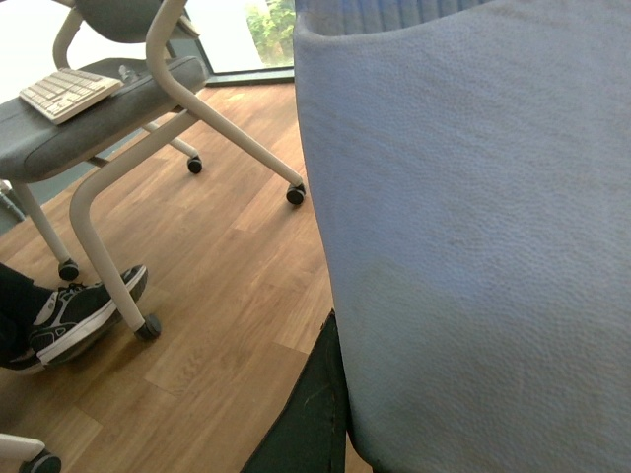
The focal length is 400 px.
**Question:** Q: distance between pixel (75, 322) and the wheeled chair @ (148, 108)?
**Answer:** approximately 473 millimetres

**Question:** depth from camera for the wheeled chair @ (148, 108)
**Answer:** approximately 688 millimetres

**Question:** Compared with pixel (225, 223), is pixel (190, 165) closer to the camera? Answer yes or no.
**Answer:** no

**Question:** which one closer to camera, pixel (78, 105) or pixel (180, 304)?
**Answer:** pixel (78, 105)

